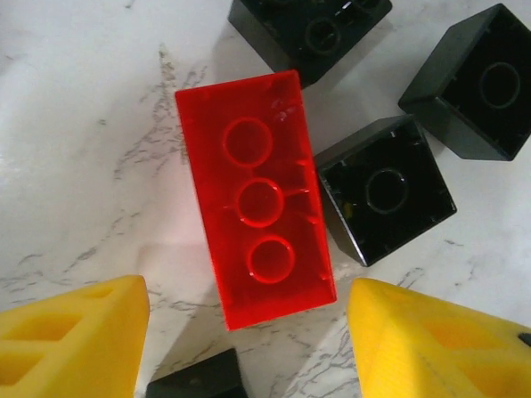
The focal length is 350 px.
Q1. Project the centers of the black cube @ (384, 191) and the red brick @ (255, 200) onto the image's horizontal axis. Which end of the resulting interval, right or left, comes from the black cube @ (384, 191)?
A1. right

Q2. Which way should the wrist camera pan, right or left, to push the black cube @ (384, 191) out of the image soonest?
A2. left

